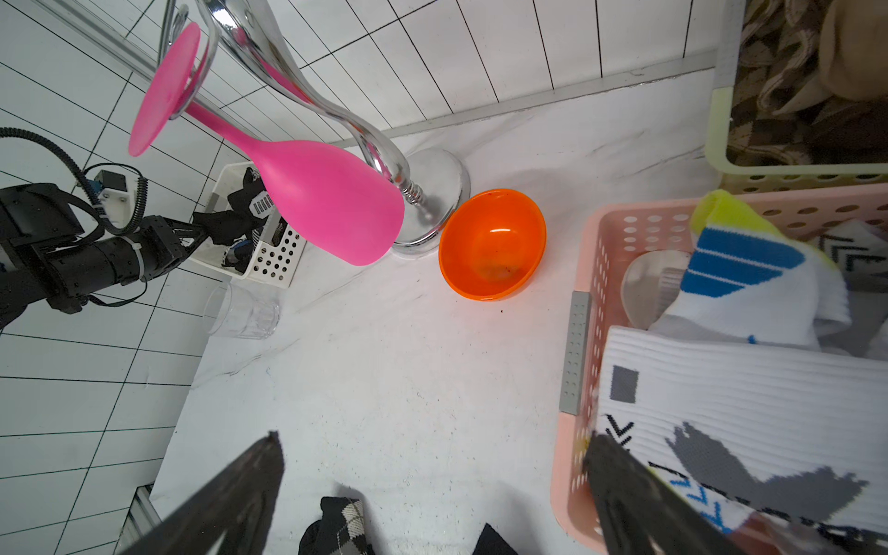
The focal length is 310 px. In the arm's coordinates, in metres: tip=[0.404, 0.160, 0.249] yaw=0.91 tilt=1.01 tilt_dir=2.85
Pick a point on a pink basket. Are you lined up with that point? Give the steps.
Pink basket: pixel (567, 457)
Going straight down, the gripper lands at: (559, 444)
Offset right in the image ≈ 0.017 m
Offset up in the image ≈ -0.006 m
Image right, in the arm's axes = (cos(yaw), sin(yaw)) = (cos(0.91), sin(0.91)) = (0.614, 0.790)
Image up, in the arm's axes = (-sin(yaw), cos(yaw)) = (-0.790, 0.614)
Move = offset right × image right + offset up × image up = 0.017 × (0.614, 0.790) + (-0.006) × (-0.790, 0.614) = (0.015, 0.010) m
Goal = tip + move = (0.404, 0.160) + (0.015, 0.010) = (0.419, 0.170) m
Distance to move = √(0.015² + 0.010²) = 0.018 m
Lined up (within 0.02 m)? 0.018 < 0.02, so yes
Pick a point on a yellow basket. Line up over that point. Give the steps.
Yellow basket: pixel (716, 130)
Going straight down, the gripper lands at: (559, 444)
Offset right in the image ≈ 0.147 m
Offset up in the image ≈ 0.183 m
Image right, in the arm's axes = (cos(yaw), sin(yaw)) = (cos(0.91), sin(0.91)) = (0.614, 0.790)
Image up, in the arm's axes = (-sin(yaw), cos(yaw)) = (-0.790, 0.614)
Move = offset right × image right + offset up × image up = 0.147 × (0.614, 0.790) + 0.183 × (-0.790, 0.614) = (-0.054, 0.228) m
Goal = tip + move = (0.404, 0.160) + (-0.054, 0.228) = (0.350, 0.388) m
Distance to move = √((-0.054)² + 0.228²) = 0.234 m
Already lined up (within 0.02 m)? 0.234 ≥ 0.02, so no
